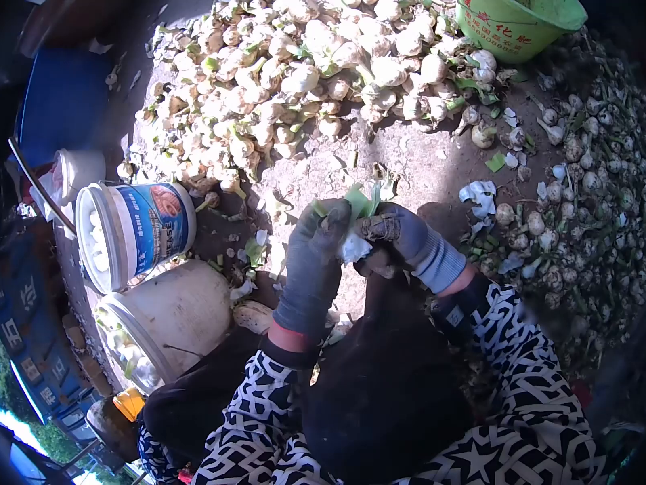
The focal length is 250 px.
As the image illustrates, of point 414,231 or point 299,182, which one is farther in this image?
point 299,182

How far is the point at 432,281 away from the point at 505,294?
0.108 metres

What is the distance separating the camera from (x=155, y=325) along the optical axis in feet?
1.385

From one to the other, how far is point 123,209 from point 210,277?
0.314m

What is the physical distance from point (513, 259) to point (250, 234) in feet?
2.217

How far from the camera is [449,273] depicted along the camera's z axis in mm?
280

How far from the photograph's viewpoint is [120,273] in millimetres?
426

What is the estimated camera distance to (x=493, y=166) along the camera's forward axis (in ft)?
1.501

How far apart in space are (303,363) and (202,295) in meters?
0.417

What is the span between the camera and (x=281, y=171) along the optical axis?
577 mm

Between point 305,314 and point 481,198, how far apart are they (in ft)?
1.494

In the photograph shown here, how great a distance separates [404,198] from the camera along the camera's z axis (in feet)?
1.729

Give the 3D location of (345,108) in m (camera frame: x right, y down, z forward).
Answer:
(0.049, -0.296, 0.495)

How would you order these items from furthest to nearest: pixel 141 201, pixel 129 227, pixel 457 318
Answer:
pixel 141 201 > pixel 129 227 > pixel 457 318

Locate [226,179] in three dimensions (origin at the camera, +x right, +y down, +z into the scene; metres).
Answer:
(-0.238, -0.154, 0.569)

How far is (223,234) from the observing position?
2.182 feet

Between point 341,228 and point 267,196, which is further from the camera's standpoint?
point 267,196

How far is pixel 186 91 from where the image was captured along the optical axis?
1.670 feet

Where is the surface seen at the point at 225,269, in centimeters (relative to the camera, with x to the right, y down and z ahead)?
(-28.7, 8.0, 69.7)

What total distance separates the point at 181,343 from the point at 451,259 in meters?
0.559

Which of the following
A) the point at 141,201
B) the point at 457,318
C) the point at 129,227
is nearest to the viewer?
the point at 457,318

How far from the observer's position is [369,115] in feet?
1.489

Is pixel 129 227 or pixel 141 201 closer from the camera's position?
pixel 129 227
